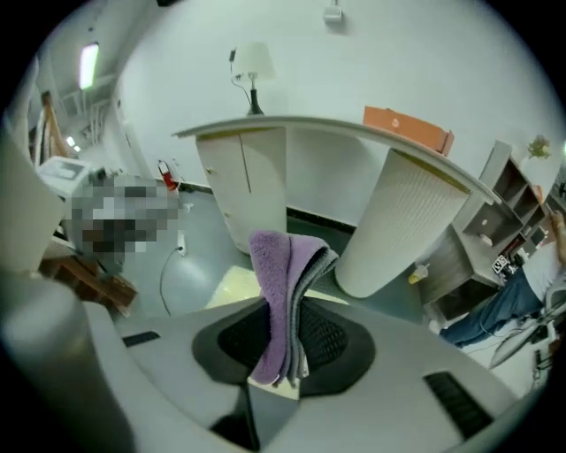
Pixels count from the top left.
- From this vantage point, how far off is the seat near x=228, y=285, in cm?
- roughly 32.9 centimetres
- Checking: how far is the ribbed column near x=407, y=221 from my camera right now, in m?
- roughly 0.296 metres
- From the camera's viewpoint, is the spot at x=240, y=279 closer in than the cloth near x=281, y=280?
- nope
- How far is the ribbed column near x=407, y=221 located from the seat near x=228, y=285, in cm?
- roughly 52.4 centimetres
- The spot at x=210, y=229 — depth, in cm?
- roughly 106.3 centimetres
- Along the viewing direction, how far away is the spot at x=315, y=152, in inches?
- roughly 28.5 inches
